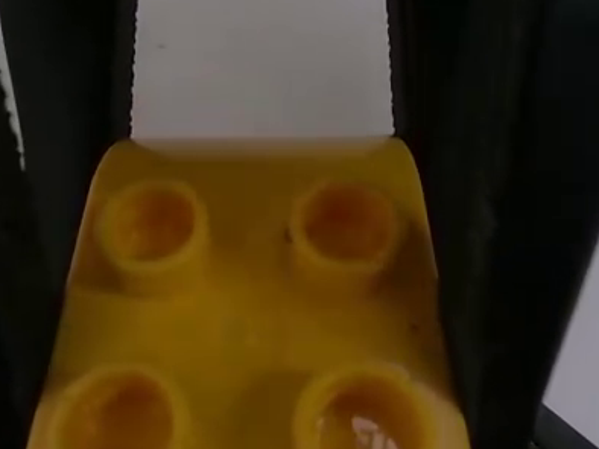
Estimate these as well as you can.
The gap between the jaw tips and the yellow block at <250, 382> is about 41 millimeters.
